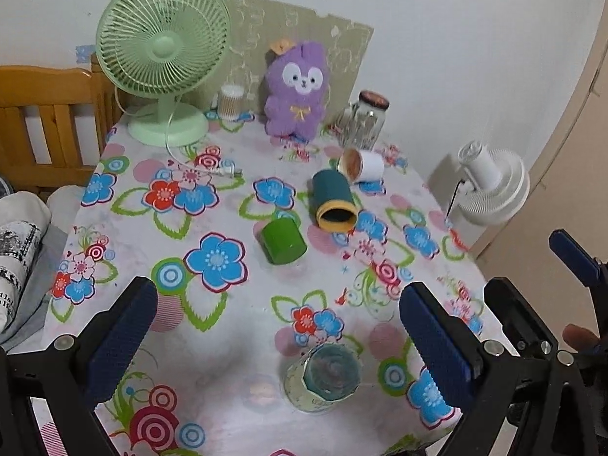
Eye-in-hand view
To grasp the green cup near (283, 240), what opening width is needed? (in meters) Digits only.
0.056
Who's farther from the camera here, the green cup near (283, 240) or the purple plush toy near (298, 91)?
purple plush toy
Say how far the purple plush toy near (298, 91) is from the cotton swab jar near (231, 99). (in meters) Digits only.
0.150
Find the distance between the white fan near (489, 186) and the camera. (in meters) Digits only.
0.786
Of the floral tablecloth near (224, 342) and the white cup near (362, 165), which lies nearer to the camera?
floral tablecloth
i need the depth for the cotton swab jar near (231, 99)
(in meters) Digits only.
0.640
